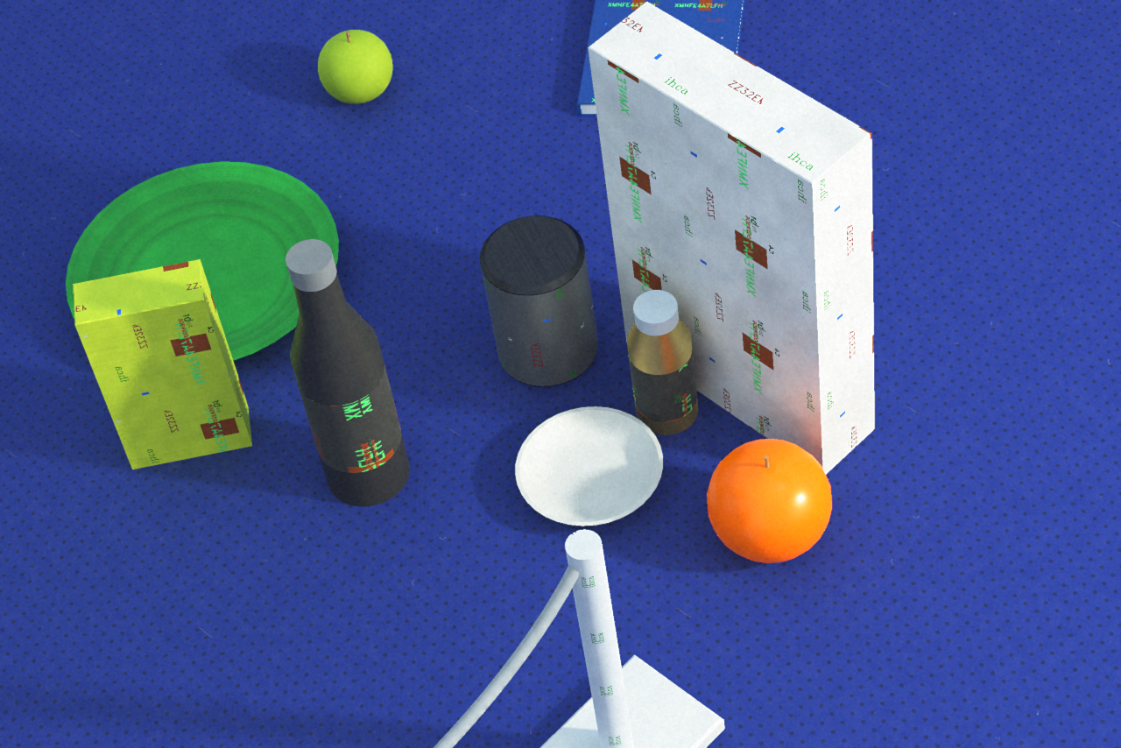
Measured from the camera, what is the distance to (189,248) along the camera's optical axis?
1.909 m

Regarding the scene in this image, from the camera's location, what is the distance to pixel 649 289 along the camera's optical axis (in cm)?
172.9

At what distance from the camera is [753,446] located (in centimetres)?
164.8

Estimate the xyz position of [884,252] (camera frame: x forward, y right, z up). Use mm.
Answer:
(1838, 240, 90)

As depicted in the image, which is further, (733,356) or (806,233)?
(733,356)

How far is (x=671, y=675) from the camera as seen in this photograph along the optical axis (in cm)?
162.6

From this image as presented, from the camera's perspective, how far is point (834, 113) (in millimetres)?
1520

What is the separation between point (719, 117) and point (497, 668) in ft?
1.306

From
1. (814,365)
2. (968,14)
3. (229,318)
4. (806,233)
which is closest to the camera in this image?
(806,233)

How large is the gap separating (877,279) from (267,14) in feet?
1.935

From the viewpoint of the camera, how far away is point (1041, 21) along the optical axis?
6.475ft

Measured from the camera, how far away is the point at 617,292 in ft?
6.038

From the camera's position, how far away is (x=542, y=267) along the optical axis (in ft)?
5.631

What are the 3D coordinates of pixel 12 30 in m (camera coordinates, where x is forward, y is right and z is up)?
(2.096, -0.464, 0.291)

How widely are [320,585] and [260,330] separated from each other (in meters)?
0.231

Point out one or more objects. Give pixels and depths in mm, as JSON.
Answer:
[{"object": "bowl", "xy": [588, 466], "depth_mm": 1737}, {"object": "bottle", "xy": [343, 384], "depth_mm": 1636}]

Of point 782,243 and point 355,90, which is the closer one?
point 782,243

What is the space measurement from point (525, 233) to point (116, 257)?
14.07 inches
